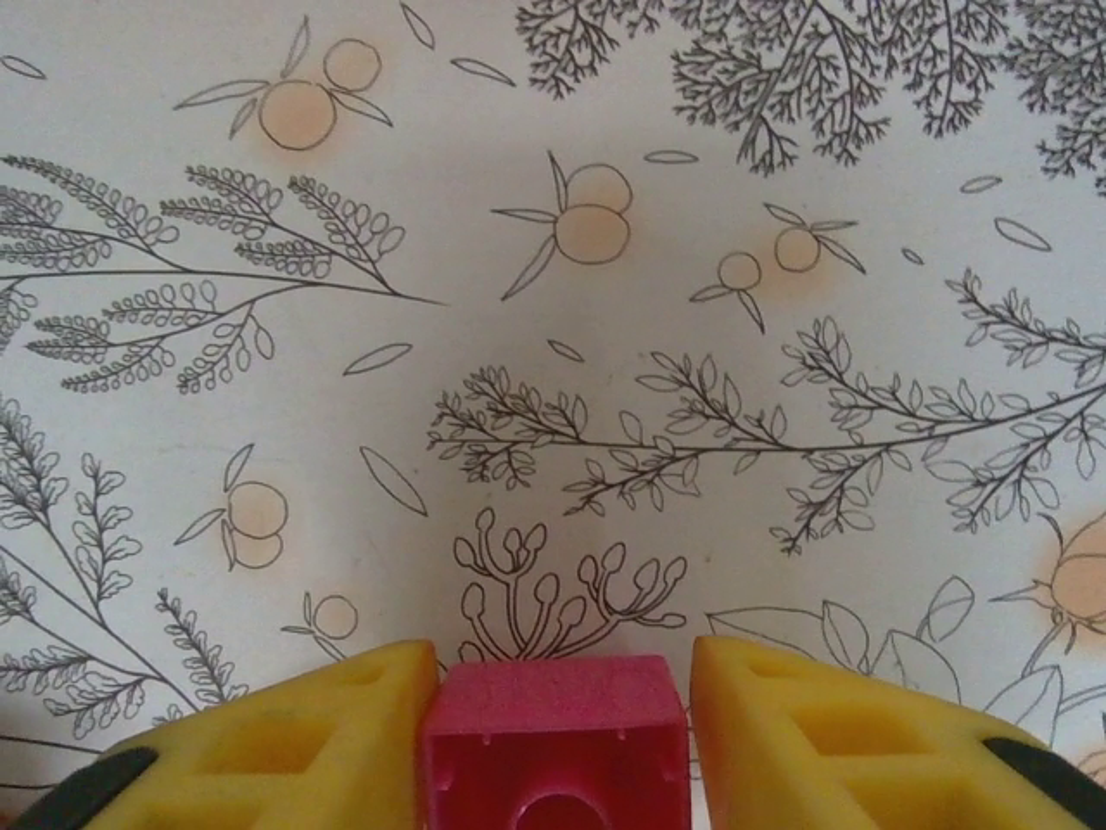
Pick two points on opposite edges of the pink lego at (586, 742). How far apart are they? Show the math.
Real size ≈ 3.1 cm
Endpoints: (422, 742), (688, 742)
Size in the image = 688 - 422 = 266 px
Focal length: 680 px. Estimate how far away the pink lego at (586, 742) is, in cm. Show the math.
Distance from the camera = focal length * real size / size in the image = 680 * 3.1 / 266 = 7.9 cm
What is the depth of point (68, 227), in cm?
10.2
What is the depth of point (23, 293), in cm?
10.3
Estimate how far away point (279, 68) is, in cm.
10.0
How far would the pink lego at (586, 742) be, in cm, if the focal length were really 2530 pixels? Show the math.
Distance from the camera = focal length * real size / size in the image = 2530 * 3.1 / 266 = 29.5 cm
